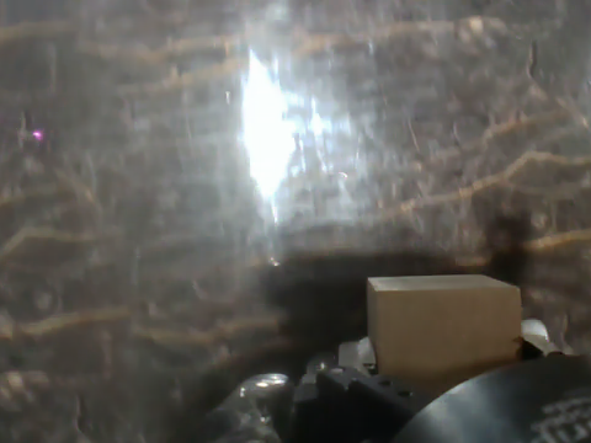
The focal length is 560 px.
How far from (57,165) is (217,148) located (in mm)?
77

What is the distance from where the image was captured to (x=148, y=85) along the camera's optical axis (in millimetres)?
284

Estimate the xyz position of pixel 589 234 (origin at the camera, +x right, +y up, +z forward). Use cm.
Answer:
(15.8, -0.7, 29.0)

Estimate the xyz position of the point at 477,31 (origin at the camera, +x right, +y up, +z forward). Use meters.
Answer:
(0.094, 0.099, 0.284)

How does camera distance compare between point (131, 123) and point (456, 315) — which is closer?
point (456, 315)

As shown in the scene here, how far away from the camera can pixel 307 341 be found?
0.956ft

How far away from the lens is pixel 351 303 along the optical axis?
11.45 inches

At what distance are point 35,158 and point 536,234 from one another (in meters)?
0.258

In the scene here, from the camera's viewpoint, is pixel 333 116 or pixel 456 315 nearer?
pixel 456 315

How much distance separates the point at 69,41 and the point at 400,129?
16.8 centimetres

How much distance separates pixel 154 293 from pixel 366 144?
0.433 ft

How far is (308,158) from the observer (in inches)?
11.29

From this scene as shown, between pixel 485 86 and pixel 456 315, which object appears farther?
pixel 485 86

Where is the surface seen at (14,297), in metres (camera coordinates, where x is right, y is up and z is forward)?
(-0.138, -0.037, 0.288)

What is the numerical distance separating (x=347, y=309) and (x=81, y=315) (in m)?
0.134

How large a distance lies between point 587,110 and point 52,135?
27.4cm

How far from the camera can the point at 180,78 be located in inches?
11.17

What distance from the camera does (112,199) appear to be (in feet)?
0.940

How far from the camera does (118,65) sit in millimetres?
283

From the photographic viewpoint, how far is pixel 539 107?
286mm

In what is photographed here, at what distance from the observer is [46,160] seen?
0.285 m
